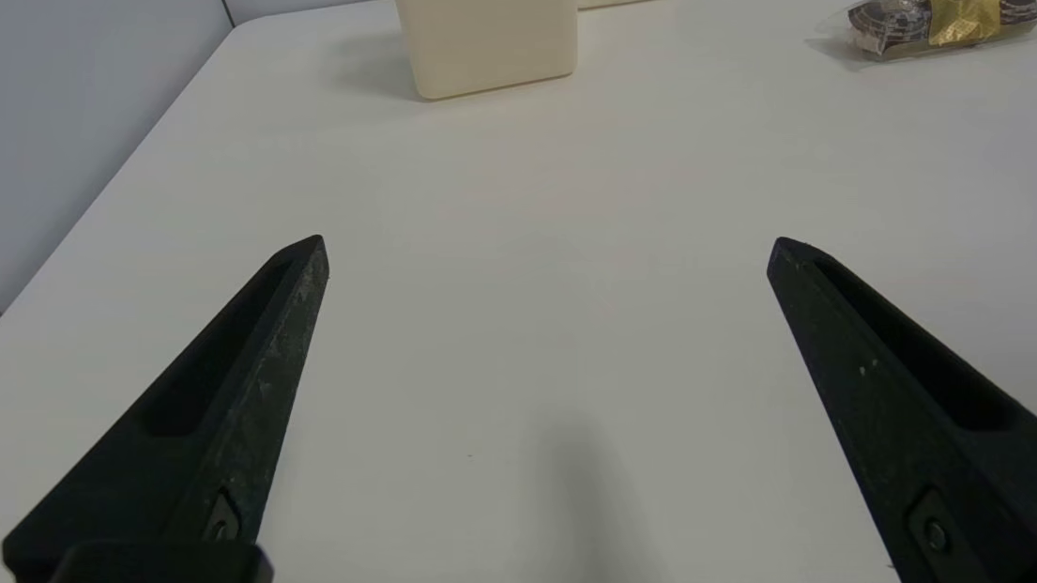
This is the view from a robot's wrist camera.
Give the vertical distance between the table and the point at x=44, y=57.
75 mm

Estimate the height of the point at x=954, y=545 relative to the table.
105 mm

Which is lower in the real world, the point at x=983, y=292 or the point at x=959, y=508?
the point at x=983, y=292

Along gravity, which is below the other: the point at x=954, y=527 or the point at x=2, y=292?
the point at x=2, y=292

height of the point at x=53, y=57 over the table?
72 mm

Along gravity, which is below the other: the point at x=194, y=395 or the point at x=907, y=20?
the point at x=907, y=20

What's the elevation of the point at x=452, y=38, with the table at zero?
40 mm

